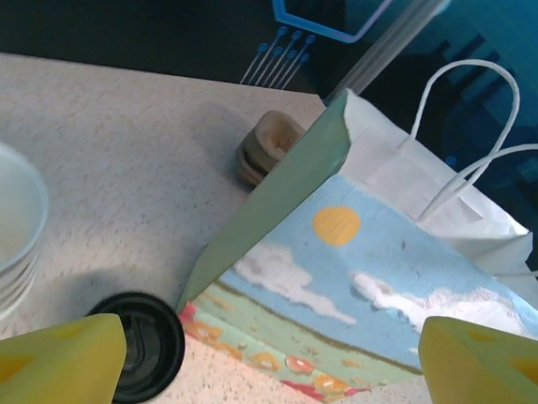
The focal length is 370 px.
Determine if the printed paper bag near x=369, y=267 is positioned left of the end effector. No.
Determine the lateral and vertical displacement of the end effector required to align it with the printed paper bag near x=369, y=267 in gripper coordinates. Right 6.5 cm / down 7.6 cm.
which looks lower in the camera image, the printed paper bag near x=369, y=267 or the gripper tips The gripper tips.
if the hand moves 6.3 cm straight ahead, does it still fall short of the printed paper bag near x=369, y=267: Yes.
